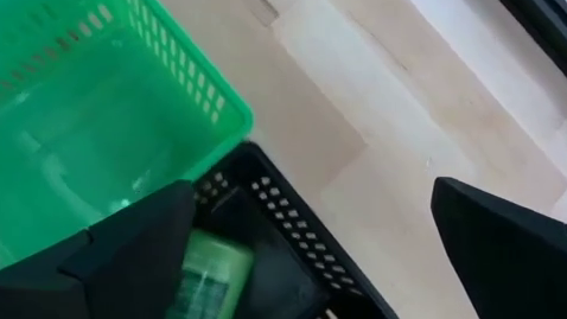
(1) Along the hand's own axes, what displacement gets it to the green mini bottle @ (198, 291)?
Solution: Expressed in the hand's own frame, the displacement to the green mini bottle @ (198, 291) is 5.2cm to the left, 8.0cm down and 5.2cm forward.
(2) From the hand camera, give the small black bin @ (299, 249)'s vertical offset from the gripper centerline.
Solution: To line the gripper up with the small black bin @ (299, 249) in its own frame, it must move 7.9cm down.
(3) What's the approach distance from the fingertips to the small black bin @ (299, 249)?
Solution: The approach depth from the fingertips to the small black bin @ (299, 249) is about 8.4cm.
